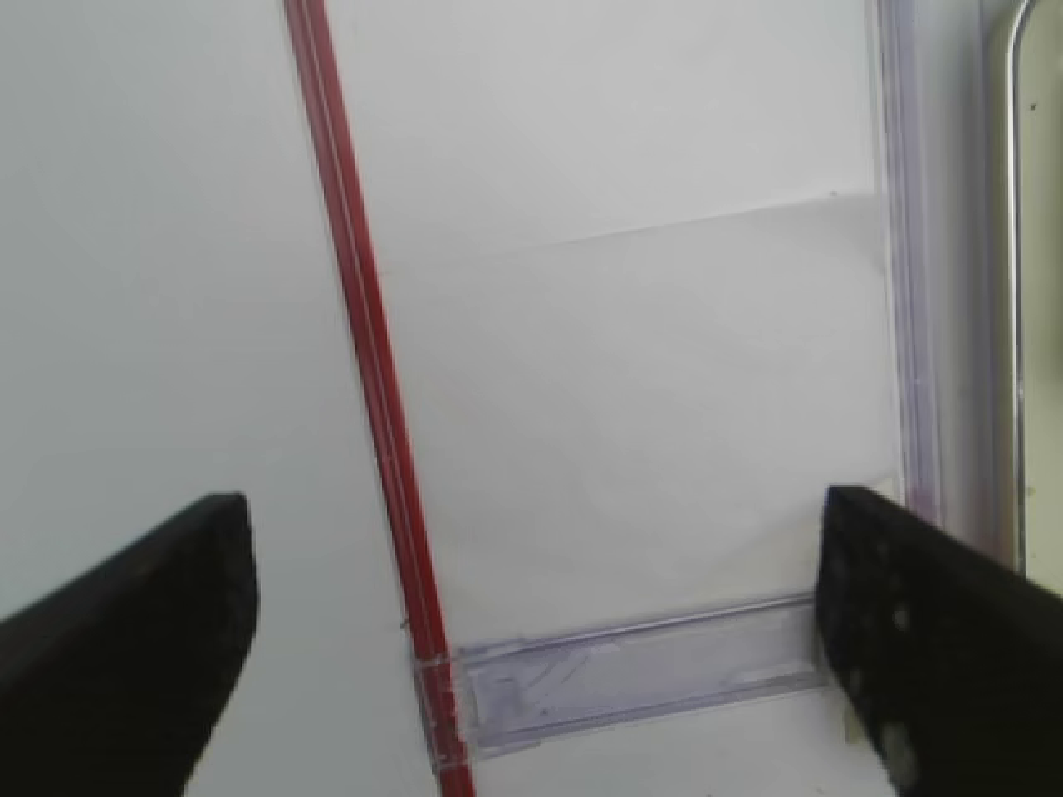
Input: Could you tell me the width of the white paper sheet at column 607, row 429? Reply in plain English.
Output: The estimated width of the white paper sheet at column 607, row 429 is 152 mm.
